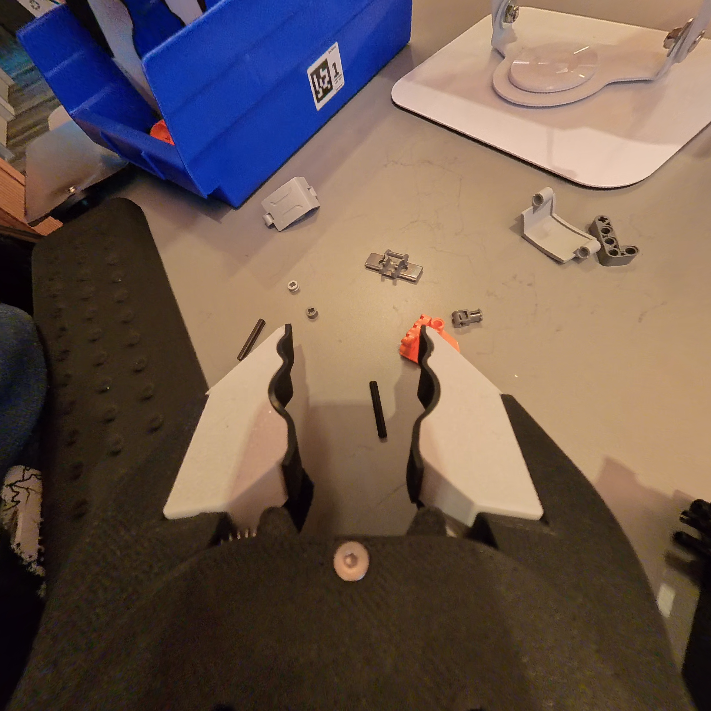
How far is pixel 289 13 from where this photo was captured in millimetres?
203

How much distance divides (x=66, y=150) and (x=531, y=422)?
0.518 m

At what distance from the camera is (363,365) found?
0.582 feet

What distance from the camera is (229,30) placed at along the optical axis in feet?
0.594

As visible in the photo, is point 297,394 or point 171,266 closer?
point 297,394

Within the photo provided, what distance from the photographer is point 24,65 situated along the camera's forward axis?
348.1 cm

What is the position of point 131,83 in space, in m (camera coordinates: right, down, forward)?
(-0.208, -0.253, 0.277)

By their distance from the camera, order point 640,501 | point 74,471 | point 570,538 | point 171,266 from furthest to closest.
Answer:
point 171,266 > point 74,471 > point 640,501 > point 570,538

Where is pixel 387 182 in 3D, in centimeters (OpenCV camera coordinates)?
(2.5, -13.7, 23.6)

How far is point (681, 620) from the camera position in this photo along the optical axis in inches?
4.31

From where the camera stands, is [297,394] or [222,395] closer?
[222,395]

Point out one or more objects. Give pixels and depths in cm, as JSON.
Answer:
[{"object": "thin black axle", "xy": [377, 408], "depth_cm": 16.2}, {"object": "grey table", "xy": [500, 365], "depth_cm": 16.1}]

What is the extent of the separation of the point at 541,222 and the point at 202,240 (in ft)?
0.838

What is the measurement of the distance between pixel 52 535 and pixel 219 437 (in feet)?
0.510

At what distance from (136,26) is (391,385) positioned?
425 millimetres

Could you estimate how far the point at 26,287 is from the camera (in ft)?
0.819

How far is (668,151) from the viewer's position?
0.189 m

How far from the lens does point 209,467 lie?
2.69 inches
